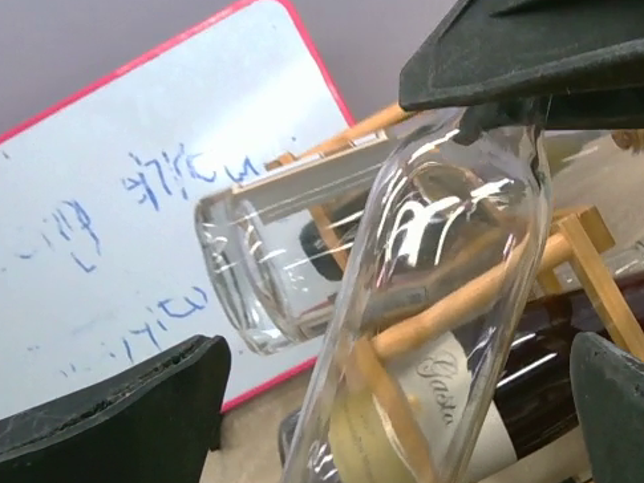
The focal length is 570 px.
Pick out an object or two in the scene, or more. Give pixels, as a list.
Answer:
- clear wine bottle (441, 259)

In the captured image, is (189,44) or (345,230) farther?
(189,44)

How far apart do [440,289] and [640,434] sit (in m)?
0.07

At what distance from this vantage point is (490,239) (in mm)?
156

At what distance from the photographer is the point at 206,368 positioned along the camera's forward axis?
5.49 inches

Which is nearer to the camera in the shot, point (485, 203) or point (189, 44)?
point (485, 203)

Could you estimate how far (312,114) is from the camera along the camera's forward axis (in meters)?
0.49

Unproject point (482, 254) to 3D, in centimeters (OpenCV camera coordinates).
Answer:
(4.6, 0.4, 15.7)

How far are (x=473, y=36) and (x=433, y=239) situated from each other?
0.190ft

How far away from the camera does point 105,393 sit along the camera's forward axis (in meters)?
0.11

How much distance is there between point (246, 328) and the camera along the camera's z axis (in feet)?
0.89

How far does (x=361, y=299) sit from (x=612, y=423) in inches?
3.17

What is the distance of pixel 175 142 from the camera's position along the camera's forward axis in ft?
1.68

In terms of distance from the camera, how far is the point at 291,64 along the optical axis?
48.9cm

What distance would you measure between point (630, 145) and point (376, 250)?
0.20m

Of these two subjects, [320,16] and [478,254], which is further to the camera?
[320,16]

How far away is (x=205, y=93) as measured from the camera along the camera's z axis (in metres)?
0.50

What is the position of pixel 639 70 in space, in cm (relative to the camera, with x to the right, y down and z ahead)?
(7.5, -4.1, 12.4)
